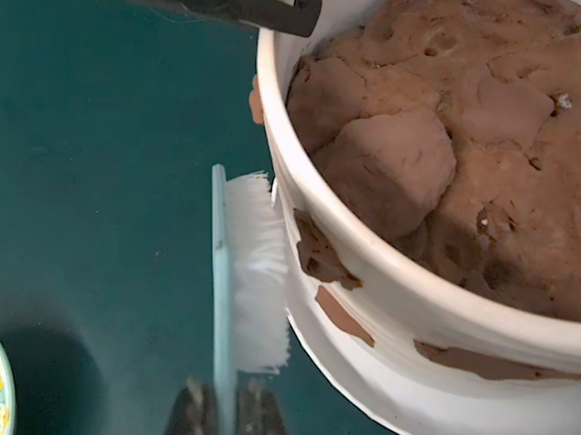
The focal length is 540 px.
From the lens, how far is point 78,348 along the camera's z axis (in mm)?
341

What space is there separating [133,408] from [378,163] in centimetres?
20.2

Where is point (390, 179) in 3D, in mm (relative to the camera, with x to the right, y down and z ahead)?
(41, -17, 242)

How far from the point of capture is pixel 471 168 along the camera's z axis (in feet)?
0.82

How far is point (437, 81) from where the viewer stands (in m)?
0.26

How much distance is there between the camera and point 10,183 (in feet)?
1.25

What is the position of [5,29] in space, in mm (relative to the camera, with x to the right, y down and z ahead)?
(-260, -159, 439)

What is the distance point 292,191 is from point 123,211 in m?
0.20

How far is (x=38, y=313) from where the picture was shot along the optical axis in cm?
34.8

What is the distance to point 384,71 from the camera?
0.27 metres

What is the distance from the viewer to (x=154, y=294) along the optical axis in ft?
1.16

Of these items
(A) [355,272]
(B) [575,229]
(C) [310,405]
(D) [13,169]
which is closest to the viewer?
(A) [355,272]

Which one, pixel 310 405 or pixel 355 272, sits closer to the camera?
pixel 355 272

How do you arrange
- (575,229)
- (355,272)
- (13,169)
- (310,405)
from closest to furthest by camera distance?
(355,272) → (575,229) → (310,405) → (13,169)

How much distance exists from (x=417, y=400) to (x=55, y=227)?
250mm

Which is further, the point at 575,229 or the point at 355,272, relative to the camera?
the point at 575,229

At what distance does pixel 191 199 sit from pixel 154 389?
117 millimetres

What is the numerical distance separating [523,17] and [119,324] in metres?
0.28

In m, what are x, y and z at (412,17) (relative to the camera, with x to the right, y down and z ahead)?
(0.061, -0.096, 0.276)

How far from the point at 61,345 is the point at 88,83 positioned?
0.638ft

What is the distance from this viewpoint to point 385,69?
0.872 ft

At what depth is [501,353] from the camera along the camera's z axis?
0.660ft
